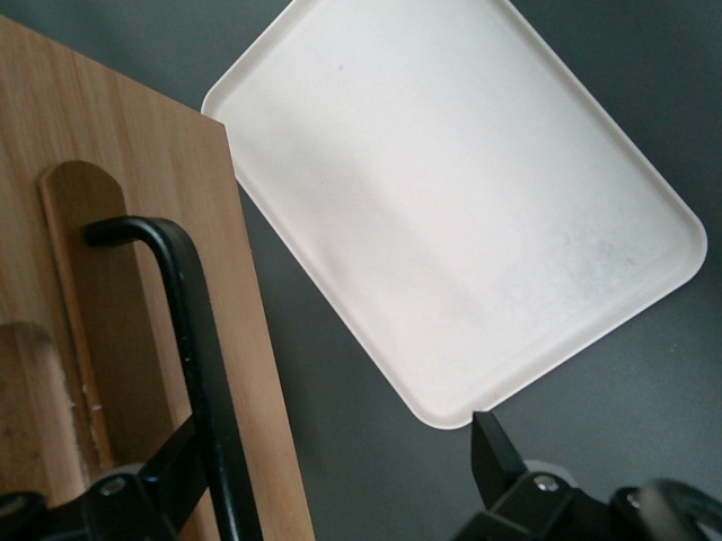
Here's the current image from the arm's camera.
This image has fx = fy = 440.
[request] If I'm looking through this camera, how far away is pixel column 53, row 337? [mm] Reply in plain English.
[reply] Close to 126 mm.
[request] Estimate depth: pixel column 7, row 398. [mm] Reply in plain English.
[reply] I'd say 118 mm.
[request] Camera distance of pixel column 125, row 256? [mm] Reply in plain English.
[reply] Roughly 153 mm.
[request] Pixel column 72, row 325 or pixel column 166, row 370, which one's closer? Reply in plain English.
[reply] Pixel column 72, row 325.
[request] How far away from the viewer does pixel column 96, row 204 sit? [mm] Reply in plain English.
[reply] The camera is 147 mm from pixel column 96, row 204.
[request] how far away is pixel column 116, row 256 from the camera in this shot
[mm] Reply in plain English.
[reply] 149 mm.
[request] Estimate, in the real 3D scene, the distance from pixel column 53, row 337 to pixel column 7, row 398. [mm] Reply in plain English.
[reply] About 19 mm apart.
